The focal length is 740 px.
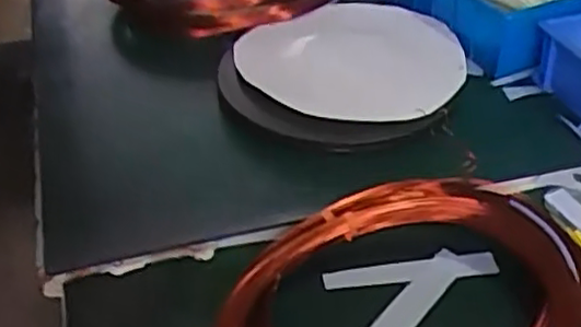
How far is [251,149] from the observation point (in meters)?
0.55

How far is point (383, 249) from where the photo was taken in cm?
47.1

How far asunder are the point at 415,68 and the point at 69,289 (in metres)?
0.33

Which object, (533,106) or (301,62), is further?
(301,62)

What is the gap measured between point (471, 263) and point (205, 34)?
1.160 feet

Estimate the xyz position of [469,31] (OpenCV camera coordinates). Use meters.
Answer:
(0.157, -0.116, 0.644)

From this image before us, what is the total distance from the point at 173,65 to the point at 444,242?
31.7 cm

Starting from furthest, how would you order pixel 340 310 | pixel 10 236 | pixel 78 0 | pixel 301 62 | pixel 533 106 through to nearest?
pixel 10 236 > pixel 78 0 > pixel 301 62 > pixel 533 106 > pixel 340 310

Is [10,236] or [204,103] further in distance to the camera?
[10,236]

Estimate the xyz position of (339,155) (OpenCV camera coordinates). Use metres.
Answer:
(0.036, -0.006, 0.535)

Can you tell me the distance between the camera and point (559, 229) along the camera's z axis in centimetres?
46.9

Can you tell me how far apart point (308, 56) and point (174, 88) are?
0.12 meters

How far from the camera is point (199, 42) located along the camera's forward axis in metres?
0.69

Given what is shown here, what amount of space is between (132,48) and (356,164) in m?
0.30

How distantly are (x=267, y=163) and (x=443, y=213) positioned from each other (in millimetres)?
141

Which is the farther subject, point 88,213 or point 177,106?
point 177,106

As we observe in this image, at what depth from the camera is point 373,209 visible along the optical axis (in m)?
0.45

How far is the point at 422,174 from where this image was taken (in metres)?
0.50

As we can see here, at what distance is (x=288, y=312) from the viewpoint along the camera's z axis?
45.0 cm

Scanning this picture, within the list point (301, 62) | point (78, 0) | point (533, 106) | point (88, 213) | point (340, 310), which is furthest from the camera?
point (78, 0)

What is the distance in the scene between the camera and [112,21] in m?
0.74

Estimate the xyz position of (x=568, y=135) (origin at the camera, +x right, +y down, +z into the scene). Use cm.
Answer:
(21.0, -2.2, 55.7)

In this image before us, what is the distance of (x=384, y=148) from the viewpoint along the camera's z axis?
53.1 centimetres
